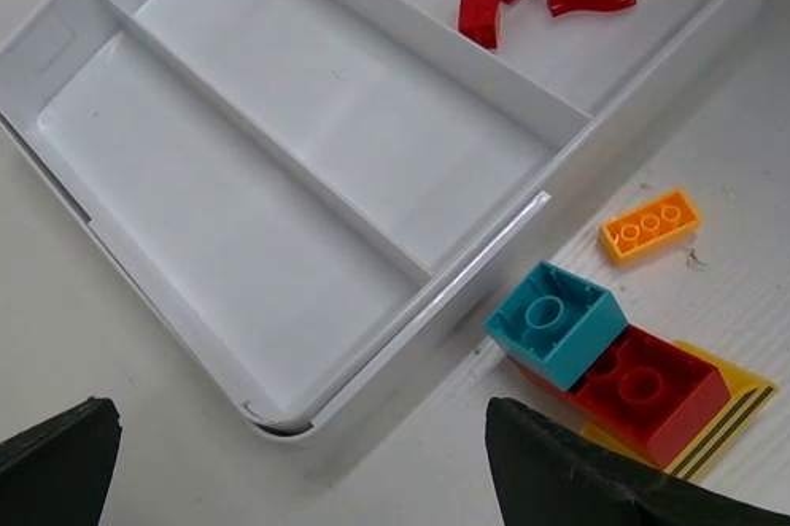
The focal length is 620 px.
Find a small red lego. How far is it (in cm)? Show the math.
Position in the image: (480, 2)
Endpoints: (460, 15), (498, 17)
Apparent span = √((498 - 460)² + (17 - 15)²) = 38 px
Physical span ≈ 1.6 cm
Depth = focal length · physical span / apparent span = 620 · 1.6 / 38 = 26.1 cm
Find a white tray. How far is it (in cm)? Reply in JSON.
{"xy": [301, 161], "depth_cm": 27.2}
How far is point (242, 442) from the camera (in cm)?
27.2
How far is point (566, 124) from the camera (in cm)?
23.4
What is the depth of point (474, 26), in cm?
26.3
